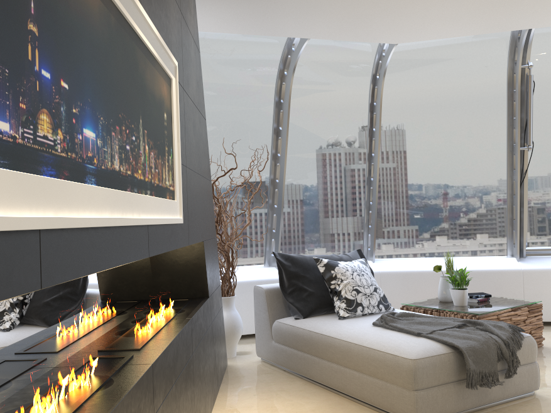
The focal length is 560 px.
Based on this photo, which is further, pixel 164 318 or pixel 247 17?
pixel 247 17

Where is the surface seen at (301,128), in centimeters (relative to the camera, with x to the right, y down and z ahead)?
(29, -89, 635)

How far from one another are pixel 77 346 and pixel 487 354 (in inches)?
99.1

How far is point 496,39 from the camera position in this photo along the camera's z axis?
19.5 feet

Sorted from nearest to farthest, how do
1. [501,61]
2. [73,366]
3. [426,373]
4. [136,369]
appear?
[73,366], [136,369], [426,373], [501,61]

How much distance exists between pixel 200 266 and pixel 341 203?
10.9 feet

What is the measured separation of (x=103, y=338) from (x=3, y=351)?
90 centimetres

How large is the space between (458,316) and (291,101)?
2886 mm

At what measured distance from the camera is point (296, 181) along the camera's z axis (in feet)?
21.3

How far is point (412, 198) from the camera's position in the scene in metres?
6.77

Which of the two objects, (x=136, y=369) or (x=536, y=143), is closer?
(x=136, y=369)

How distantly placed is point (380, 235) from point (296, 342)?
9.34 feet

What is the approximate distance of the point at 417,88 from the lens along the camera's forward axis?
641 cm

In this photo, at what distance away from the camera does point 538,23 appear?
4882 millimetres

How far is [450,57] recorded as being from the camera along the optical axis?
6.16m

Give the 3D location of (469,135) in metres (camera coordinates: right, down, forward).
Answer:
(2.23, -0.82, 6.44)

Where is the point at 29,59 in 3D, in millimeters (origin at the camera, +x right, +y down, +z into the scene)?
(-490, -292, 1100)

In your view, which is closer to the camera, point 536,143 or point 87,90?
point 87,90

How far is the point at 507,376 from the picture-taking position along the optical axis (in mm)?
3671

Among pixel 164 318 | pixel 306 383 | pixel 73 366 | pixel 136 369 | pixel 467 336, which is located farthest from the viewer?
pixel 306 383

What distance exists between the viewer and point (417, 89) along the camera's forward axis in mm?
6415

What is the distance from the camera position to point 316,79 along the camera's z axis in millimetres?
6229

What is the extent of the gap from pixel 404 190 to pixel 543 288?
6.10ft
